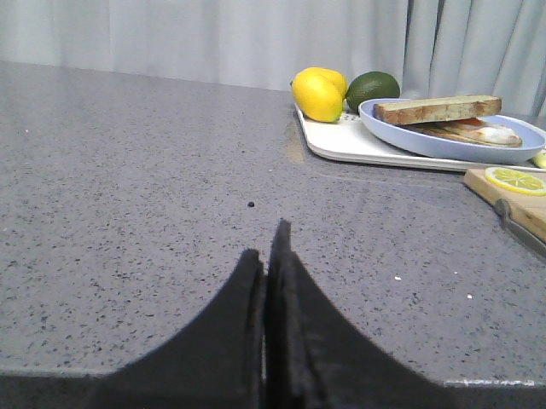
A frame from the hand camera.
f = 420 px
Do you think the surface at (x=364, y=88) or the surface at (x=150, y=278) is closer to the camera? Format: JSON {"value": "surface at (x=150, y=278)"}
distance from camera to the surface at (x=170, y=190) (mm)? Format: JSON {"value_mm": 348}
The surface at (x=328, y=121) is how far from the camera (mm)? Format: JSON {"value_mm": 581}
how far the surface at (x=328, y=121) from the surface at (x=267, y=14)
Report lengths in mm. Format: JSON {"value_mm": 258}
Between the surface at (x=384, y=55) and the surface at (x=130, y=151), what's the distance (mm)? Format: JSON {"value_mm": 526}
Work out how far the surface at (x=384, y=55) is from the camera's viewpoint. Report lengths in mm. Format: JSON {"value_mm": 761}
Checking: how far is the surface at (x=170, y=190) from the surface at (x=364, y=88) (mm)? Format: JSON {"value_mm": 388}
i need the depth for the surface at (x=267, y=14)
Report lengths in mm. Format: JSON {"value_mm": 716}
